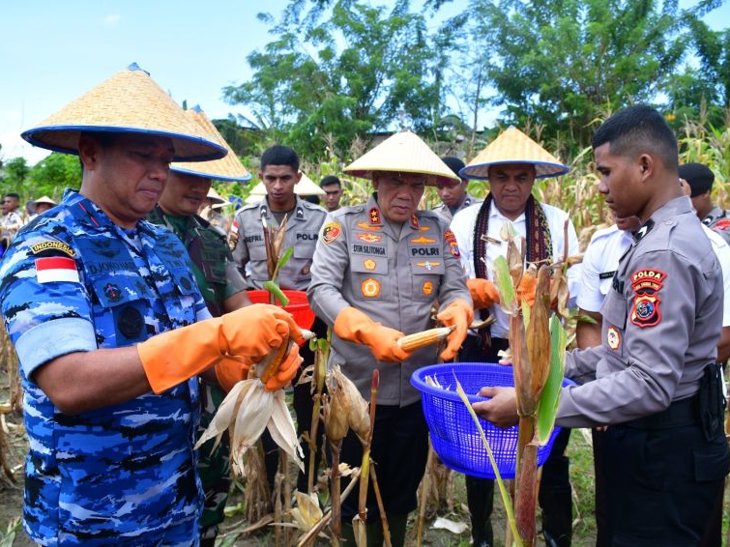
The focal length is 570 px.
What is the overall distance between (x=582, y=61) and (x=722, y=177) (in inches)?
643

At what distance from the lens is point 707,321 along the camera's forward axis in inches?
69.5

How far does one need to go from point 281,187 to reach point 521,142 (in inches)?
71.8

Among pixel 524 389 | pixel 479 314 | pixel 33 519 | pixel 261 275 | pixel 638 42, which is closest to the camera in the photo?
pixel 524 389

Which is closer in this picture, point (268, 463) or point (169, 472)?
point (169, 472)

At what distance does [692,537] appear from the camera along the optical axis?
1.83m

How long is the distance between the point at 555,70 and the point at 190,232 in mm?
20757

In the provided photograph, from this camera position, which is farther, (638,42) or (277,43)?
(277,43)

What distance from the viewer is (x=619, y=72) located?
19567mm

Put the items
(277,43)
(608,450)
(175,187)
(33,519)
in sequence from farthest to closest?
1. (277,43)
2. (175,187)
3. (608,450)
4. (33,519)

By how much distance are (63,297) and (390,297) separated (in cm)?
164

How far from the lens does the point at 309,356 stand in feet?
12.7

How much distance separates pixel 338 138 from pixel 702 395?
2150 centimetres

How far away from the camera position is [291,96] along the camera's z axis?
26.8 m

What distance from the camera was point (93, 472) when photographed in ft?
4.96

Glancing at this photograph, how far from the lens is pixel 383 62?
86.7 feet

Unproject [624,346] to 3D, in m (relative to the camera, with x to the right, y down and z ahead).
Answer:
(0.82, 0.23, 1.82)

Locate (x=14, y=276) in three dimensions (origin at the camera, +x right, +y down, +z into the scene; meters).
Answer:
(-0.83, 0.01, 1.35)

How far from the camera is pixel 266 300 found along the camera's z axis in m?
2.84

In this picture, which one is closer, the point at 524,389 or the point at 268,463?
the point at 524,389

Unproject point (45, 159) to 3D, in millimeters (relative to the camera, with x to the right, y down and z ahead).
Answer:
(-10264, -3654, 18375)

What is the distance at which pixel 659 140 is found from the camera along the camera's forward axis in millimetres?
1874

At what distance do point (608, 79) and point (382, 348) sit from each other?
2074cm
